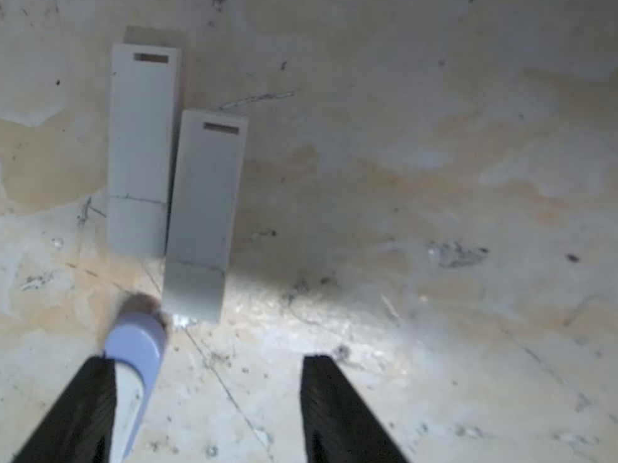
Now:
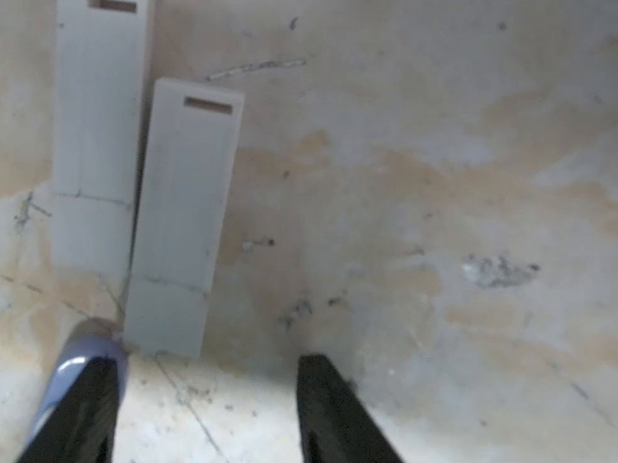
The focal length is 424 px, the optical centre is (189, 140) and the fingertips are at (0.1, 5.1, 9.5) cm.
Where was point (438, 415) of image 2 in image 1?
[416, 376]
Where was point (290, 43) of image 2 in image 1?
[282, 80]
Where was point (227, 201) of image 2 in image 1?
[238, 201]
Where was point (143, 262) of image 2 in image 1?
[175, 249]
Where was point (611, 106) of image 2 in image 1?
[532, 121]
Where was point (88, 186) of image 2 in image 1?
[133, 190]
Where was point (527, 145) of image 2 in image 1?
[469, 152]
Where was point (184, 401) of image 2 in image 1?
[209, 365]
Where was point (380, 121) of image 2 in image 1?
[352, 137]
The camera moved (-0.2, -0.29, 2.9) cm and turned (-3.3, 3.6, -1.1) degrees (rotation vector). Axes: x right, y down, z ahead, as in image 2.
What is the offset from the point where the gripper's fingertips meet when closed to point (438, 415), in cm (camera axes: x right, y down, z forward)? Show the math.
Same point in image 1: (416, 376)
Lens distortion: small
Corrected for the turn = (416, 376) rotated by (3.3, -3.6, 1.1) degrees = (373, 342)
Parallax in y = 342 - 415 = -73 px
Pixels from centre = 342 - 140 = 202 px
Depth = (focal length * move down - pixels from centre * move ahead) / parallax = (424 * (-0.29) - 202 * 2.9) / (-73) = (-122.96 - 585.8) / (-73) = -708.76 / (-73) = 9.7 cm
Right of the camera ≈ 5.7 cm
Down from the camera ≈ 5.9 cm
From the fingertips = (right, down, depth) - fingertips = (5.7, 5.9, 9.7) - (0.1, 5.1, 9.5) = (5.6, 0.8, 0.2) cm
Would closing now pinch that exact spot? no
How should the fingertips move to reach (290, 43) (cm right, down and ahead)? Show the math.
Same point in image 1: (282, 80)
Lens distortion: small
Corrected for the turn = (282, 80) rotated by (3.3, -3.6, 1.1) degrees = (257, 57)
Parallax in x = 257 - 290 = -33 px
Pixels from centre = 257 - 189 = 68 px
Depth = (focal length * move right - pixels from centre * move ahead) / parallax = (424 * (-0.2) - 68 * 2.9) / (-33) = (-84.8 - 197.2) / (-33) = -282 / (-33) = 8.5 cm
Right of the camera ≈ 2.0 cm
Down from the camera ≈ -1.8 cm
From the fingertips = (right, down, depth) - fingertips = (2.0, -1.8, 8.5) - (0.1, 5.1, 9.5) = (1.9, -6.9, -1.0) cm
Would closing now pinch that exact spot? no
